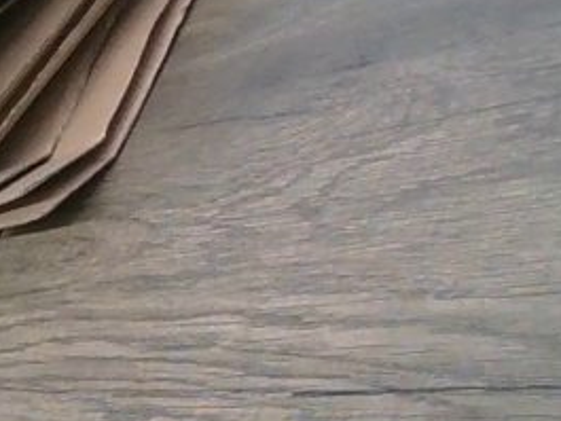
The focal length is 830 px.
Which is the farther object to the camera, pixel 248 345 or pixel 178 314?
pixel 178 314

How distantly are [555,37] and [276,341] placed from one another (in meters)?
0.148

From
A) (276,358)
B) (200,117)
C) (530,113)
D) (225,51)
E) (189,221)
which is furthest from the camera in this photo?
(225,51)

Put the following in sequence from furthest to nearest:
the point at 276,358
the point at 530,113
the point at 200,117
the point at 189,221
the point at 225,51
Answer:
the point at 225,51 > the point at 200,117 > the point at 189,221 > the point at 530,113 > the point at 276,358

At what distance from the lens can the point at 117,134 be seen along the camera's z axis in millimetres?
398

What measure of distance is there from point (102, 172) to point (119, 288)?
0.283 feet

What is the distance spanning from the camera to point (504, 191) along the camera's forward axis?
0.265 meters

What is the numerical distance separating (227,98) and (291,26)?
51mm

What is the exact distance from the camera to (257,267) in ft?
0.963

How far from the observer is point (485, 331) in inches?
9.17

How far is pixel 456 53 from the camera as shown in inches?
12.81

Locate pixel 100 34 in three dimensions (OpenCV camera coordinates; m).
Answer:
(-0.103, -0.100, 0.466)

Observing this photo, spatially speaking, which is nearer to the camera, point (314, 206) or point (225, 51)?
point (314, 206)

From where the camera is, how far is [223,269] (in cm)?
30.1

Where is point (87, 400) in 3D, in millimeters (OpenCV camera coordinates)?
(-68, 68, 285)

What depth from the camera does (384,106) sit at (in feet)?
1.062

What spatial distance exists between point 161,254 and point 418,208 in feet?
0.343

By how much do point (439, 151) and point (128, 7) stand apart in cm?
25.7

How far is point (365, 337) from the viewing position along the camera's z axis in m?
0.250

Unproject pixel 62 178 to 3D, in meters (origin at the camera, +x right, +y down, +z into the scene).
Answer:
(-0.102, -0.015, 0.380)

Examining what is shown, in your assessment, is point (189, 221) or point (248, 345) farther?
point (189, 221)

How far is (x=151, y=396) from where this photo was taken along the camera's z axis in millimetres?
273
